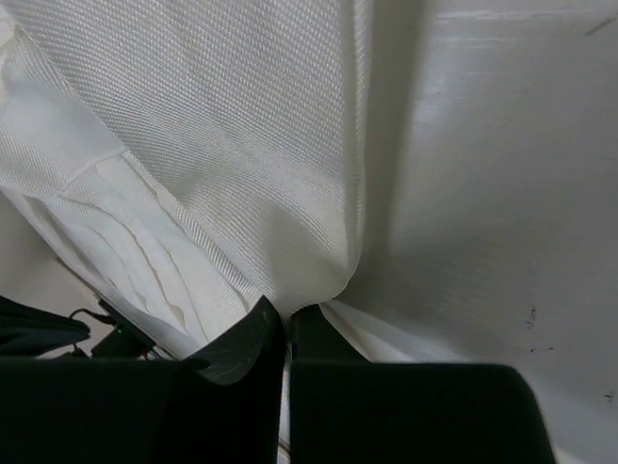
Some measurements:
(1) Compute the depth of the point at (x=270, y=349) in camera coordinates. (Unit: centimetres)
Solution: 8.5 cm
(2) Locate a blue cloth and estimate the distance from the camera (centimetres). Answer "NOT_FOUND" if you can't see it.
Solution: NOT_FOUND
